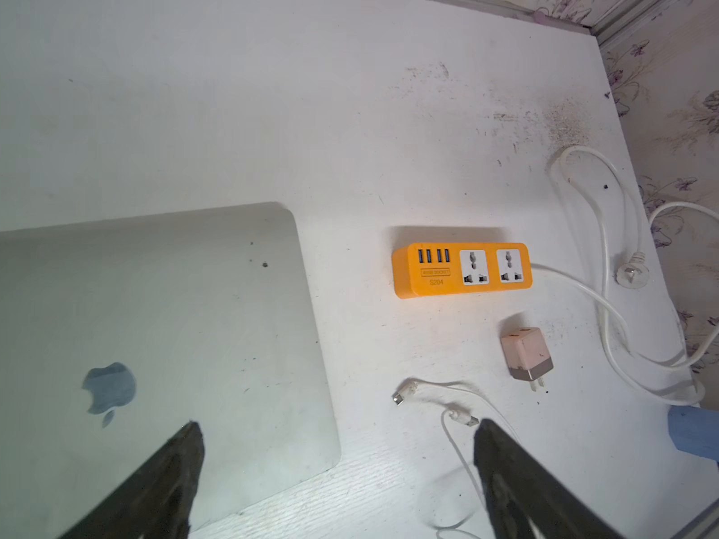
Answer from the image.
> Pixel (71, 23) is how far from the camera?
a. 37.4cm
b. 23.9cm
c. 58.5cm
b
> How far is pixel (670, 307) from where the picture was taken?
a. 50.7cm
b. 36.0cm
a
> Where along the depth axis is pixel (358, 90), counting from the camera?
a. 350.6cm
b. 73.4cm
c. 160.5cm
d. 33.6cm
d
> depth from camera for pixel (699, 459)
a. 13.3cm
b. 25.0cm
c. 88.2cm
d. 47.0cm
d
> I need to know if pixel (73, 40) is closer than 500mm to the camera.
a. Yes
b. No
a
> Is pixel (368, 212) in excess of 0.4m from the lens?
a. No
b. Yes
a
